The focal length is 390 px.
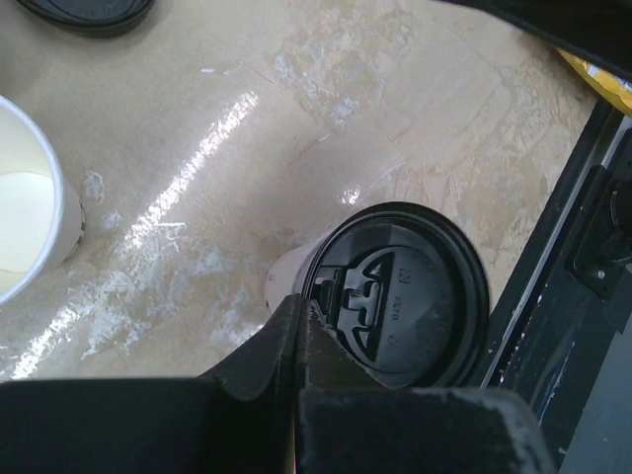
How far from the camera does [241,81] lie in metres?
0.285

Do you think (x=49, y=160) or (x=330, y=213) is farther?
(x=330, y=213)

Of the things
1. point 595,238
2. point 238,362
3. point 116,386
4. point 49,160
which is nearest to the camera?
point 116,386

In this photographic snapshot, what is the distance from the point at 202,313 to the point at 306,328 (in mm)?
184

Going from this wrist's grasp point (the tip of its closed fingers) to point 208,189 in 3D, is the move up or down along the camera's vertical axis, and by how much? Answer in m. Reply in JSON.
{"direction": "up", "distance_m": 0.061}

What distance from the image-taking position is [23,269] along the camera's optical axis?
22.8 cm

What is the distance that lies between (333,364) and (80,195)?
23.3cm

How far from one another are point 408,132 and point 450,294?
20.3 centimetres

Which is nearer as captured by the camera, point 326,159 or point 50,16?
point 50,16

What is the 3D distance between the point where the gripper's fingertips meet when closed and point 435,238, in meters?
0.068

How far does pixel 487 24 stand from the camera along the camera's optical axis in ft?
1.236

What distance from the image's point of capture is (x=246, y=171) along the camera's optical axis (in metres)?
0.284

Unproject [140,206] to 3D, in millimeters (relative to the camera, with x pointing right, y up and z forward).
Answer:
(-122, 22, 257)

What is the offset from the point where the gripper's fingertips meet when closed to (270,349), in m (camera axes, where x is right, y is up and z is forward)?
(-0.004, -0.001, -0.057)

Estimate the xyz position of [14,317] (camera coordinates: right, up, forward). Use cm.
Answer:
(-18.6, -4.7, 22.9)

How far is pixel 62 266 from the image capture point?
239 millimetres

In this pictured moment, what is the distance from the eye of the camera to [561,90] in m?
0.413

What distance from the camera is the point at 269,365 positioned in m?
0.080

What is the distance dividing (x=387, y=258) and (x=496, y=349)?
0.858 feet

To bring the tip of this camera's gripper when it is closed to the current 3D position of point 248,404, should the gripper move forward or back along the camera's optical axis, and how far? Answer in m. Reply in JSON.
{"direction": "back", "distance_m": 0.106}

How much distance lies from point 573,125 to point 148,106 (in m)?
0.426

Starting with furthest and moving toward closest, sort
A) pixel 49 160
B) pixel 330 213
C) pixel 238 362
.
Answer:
pixel 330 213
pixel 49 160
pixel 238 362

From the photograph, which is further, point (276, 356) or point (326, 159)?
point (326, 159)

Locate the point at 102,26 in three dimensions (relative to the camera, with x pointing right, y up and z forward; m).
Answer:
(-0.134, 0.130, 0.231)

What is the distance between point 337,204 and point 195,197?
109 mm

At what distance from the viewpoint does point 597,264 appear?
0.405 meters

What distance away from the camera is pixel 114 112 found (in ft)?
0.831
